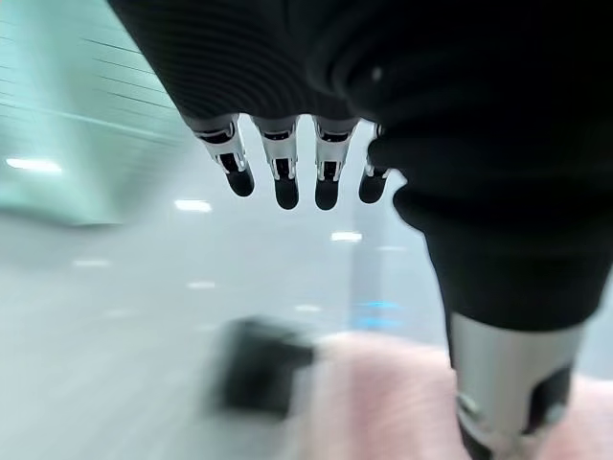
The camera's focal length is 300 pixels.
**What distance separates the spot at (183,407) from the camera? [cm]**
17.6 centimetres.

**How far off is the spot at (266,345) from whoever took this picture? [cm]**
Roughly 20.7 centimetres.

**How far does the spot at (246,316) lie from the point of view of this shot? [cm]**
Looks like 21.7 centimetres.

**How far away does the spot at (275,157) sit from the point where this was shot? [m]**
Roughly 0.151 metres.

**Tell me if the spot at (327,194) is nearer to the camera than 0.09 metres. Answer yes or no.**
no

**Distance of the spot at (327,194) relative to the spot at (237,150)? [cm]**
It's about 5.4 centimetres.

